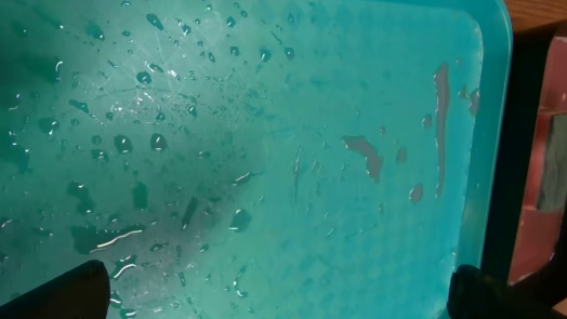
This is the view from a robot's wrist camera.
Please compare the spot at pixel <286, 307> and the spot at pixel <44, 238> and say which is nearer to the camera.
a: the spot at pixel <286, 307>
b: the spot at pixel <44, 238>
Answer: b
Which lies at a shorter distance from the camera: the spot at pixel <276, 4> or the spot at pixel <429, 67>?
a: the spot at pixel <276, 4>
b: the spot at pixel <429, 67>
Answer: a
hey which is further back, the spot at pixel <334, 207> or the spot at pixel <450, 181>
a: the spot at pixel <450, 181>
b: the spot at pixel <334, 207>
Answer: a
What's the depth of the spot at pixel <95, 92> in this frame?
a: 0.211 m
b: 0.151 m
Answer: b
